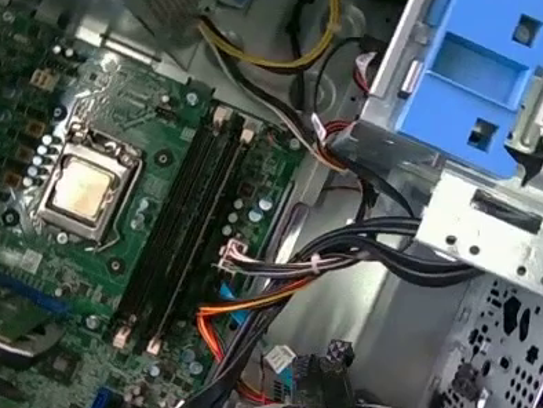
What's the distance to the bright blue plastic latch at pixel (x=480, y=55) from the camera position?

Approx. 201 millimetres

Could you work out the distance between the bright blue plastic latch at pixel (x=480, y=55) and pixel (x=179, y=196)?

Approx. 208 millimetres

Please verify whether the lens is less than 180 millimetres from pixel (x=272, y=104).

No

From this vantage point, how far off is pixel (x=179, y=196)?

Approx. 349 millimetres

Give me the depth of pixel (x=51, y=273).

Approx. 357 millimetres

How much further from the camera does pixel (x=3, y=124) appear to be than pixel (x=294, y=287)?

Approx. 53 millimetres

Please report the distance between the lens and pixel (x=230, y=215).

Approx. 343 millimetres

